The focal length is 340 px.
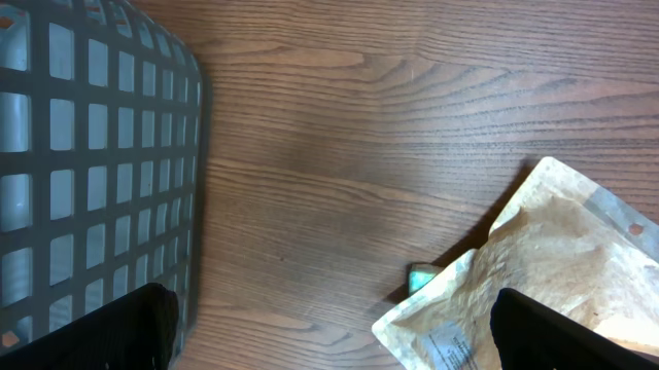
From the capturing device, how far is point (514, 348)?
0.085 m

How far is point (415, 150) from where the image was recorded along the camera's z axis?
1.051ft

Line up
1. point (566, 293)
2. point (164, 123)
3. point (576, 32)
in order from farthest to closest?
point (576, 32)
point (164, 123)
point (566, 293)

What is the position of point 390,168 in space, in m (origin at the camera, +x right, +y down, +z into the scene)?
(0.058, -0.018, 0.326)

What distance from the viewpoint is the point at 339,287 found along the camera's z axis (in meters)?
0.352

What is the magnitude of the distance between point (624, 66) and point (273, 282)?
1.260 feet

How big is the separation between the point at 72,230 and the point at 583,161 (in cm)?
38.8

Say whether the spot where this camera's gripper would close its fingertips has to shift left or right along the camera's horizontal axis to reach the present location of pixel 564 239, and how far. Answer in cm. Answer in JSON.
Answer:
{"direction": "right", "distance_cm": 16.7}

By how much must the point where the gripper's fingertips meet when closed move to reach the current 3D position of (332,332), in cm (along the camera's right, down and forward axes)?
(0.2, 12.5, 26.5)

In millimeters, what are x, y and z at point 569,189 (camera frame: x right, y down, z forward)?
(188, 3, 260)

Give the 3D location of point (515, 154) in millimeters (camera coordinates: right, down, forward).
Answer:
(169, -29, 305)

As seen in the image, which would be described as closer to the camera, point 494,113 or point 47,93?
point 47,93

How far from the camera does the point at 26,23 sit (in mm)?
142

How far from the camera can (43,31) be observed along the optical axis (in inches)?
5.92

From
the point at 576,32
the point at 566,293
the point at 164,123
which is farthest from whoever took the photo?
the point at 576,32

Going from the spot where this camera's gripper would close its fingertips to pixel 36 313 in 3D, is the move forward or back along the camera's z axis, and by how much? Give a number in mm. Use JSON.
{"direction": "forward", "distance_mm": 72}

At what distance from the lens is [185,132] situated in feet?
0.958

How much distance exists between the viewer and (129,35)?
205mm

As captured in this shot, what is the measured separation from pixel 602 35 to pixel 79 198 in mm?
407

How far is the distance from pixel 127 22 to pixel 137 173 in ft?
0.318

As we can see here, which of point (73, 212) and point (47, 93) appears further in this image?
point (73, 212)

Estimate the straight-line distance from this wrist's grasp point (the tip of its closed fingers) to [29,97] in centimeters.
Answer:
16.2

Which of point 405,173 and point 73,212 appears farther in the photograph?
point 405,173

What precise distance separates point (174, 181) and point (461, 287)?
0.860ft

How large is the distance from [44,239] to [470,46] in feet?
1.110

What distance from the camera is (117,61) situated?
0.647 feet

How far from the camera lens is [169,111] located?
261 millimetres
